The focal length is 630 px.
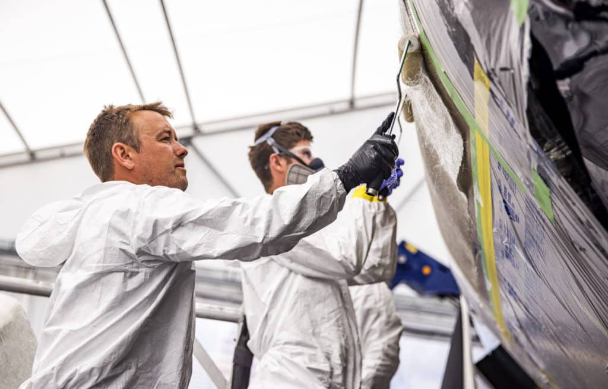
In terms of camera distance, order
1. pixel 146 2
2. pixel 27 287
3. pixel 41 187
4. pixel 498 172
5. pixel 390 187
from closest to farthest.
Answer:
pixel 498 172 → pixel 390 187 → pixel 27 287 → pixel 146 2 → pixel 41 187

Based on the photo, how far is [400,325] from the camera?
128 inches

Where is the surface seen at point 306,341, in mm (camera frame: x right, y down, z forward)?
(7, 468, 1994)

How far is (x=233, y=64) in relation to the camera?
19.4 ft

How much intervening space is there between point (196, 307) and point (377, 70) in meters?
4.41

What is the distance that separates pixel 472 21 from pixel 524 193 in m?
0.42

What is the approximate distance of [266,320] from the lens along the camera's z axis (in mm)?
2123

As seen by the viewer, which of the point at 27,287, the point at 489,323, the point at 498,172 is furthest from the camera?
the point at 489,323

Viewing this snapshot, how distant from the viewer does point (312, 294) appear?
2.09 m

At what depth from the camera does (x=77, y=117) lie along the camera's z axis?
595 cm

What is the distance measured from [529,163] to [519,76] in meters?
0.22

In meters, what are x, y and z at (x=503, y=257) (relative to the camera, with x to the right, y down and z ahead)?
(0.61, 0.19, 1.93)

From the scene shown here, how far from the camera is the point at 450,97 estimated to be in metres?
1.34

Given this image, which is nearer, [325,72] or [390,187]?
[390,187]

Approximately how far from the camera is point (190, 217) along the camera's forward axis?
4.30ft

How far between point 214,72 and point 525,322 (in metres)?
4.29

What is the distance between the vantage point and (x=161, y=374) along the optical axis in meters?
1.44

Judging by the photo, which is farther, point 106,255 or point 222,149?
point 222,149

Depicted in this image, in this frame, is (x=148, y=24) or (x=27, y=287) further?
(x=148, y=24)

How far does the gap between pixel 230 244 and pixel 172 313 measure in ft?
1.09

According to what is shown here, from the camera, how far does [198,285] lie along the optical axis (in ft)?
20.0

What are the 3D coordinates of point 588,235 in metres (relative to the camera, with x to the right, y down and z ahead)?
(0.47, 0.07, 1.04)

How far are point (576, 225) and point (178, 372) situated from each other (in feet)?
3.01
